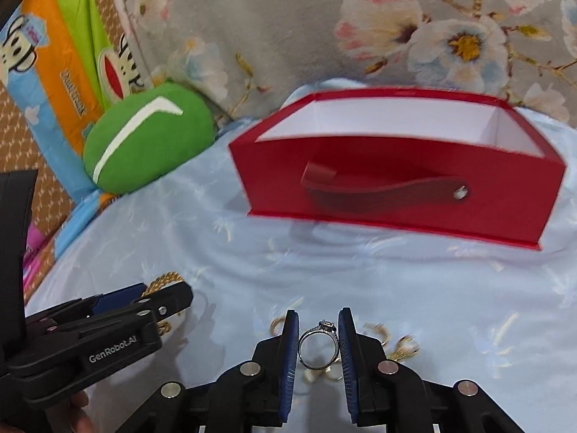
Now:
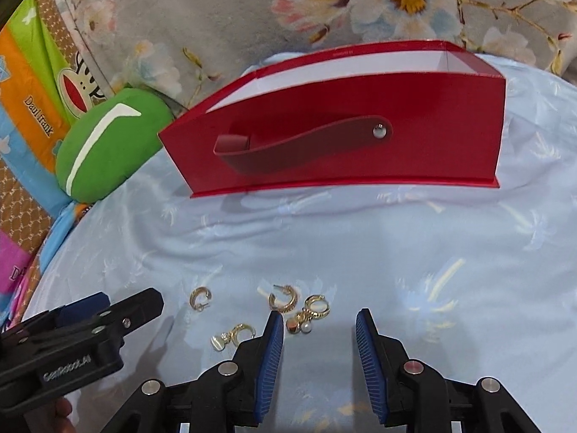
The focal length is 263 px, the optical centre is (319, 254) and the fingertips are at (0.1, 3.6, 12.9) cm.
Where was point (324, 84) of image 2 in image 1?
[422, 142]
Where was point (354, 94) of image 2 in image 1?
[446, 157]
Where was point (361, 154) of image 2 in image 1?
[437, 209]
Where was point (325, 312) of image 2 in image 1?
[415, 352]
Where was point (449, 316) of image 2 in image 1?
[508, 359]
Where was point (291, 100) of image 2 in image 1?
[386, 148]
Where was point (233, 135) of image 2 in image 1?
[321, 168]
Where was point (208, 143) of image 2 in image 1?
[283, 167]
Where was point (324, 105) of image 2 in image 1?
[414, 160]
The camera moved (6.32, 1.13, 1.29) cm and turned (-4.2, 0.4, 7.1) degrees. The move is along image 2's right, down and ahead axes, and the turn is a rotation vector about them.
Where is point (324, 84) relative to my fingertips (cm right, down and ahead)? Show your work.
Same point in image 1: (422, 142)
Lens distortion: too large to triangulate
Depth by eye ≈ 15.5 cm
Right of the camera ≈ 0.4 cm
Down from the camera ≈ -11.8 cm
From the fingertips = (right, down, depth) - fingertips = (0.4, -11.8, 15.5) - (0.1, 3.6, 12.9) = (0.3, -15.4, 2.6) cm
If I closed now, would that point be between the fingertips? no
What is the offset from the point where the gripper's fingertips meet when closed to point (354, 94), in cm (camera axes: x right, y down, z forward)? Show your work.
Same point in image 1: (446, 157)
Lens distortion: too large to triangulate
Depth by eye ≈ 15.6 cm
Right of the camera ≈ 2.4 cm
Down from the camera ≈ -11.0 cm
From the fingertips = (right, down, depth) - fingertips = (2.4, -11.0, 15.6) - (0.1, 3.6, 12.9) = (2.3, -14.6, 2.7) cm
If I closed now, would that point be between the fingertips? no
